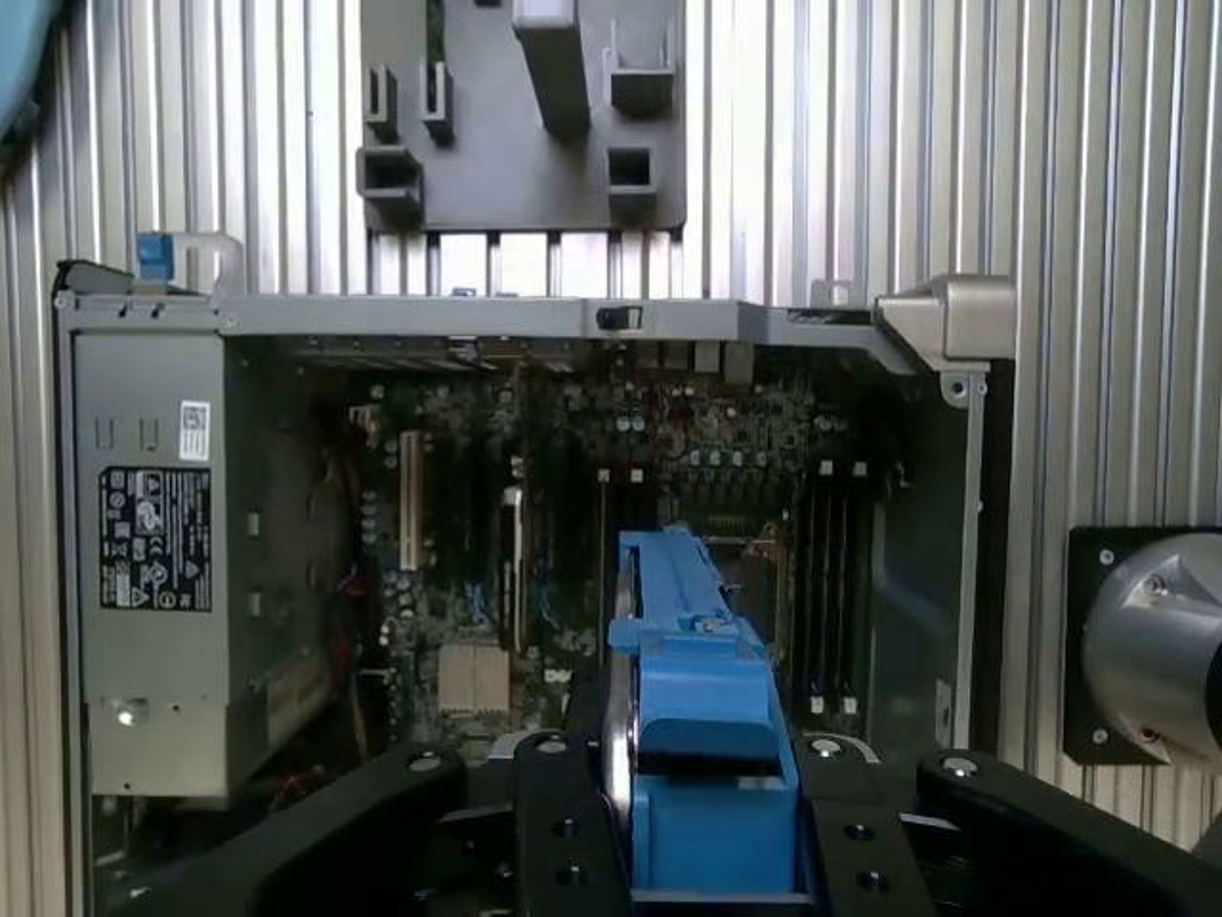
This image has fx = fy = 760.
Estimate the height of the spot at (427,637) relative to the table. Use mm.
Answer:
0
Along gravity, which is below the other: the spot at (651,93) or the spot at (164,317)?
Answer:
spot at (651,93)
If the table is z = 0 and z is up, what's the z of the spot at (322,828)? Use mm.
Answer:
387
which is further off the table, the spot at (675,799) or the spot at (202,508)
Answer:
spot at (675,799)
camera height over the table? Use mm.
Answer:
481
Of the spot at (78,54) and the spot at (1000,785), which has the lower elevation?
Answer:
spot at (78,54)
